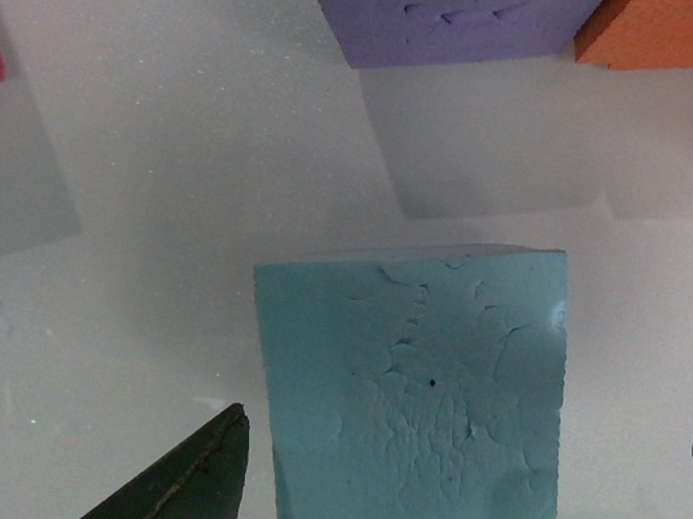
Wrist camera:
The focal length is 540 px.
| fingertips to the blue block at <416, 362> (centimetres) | 1.7 |
